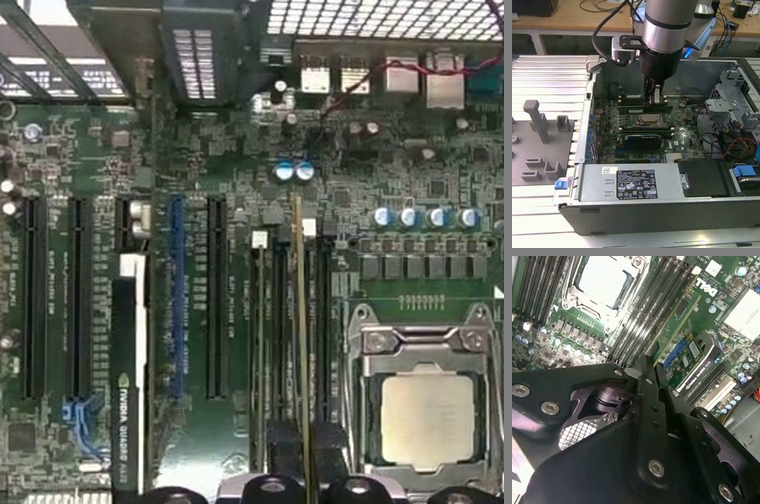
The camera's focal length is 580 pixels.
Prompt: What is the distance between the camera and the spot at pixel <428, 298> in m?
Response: Looks like 0.270 meters.

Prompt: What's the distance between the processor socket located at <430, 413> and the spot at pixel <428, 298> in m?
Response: That's roughly 0.052 meters.

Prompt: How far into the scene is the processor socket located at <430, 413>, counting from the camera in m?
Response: The depth is 0.265 meters.

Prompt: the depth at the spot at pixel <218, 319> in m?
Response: Looks like 0.266 meters.

